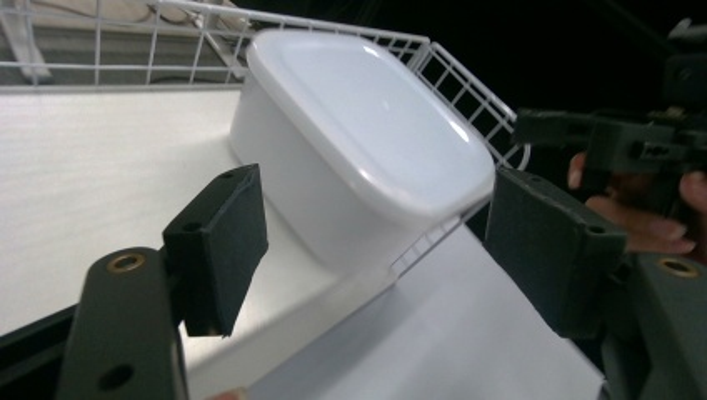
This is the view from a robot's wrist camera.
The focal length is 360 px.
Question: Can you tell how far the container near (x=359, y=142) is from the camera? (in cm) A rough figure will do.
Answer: 31 centimetres

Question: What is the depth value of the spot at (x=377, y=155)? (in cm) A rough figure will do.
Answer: 31 centimetres

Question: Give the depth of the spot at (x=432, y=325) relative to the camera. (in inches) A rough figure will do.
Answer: 19 inches

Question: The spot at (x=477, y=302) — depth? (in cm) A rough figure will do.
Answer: 54 centimetres

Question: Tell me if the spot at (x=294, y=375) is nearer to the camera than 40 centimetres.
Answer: yes

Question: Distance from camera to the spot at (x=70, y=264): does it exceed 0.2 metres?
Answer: yes

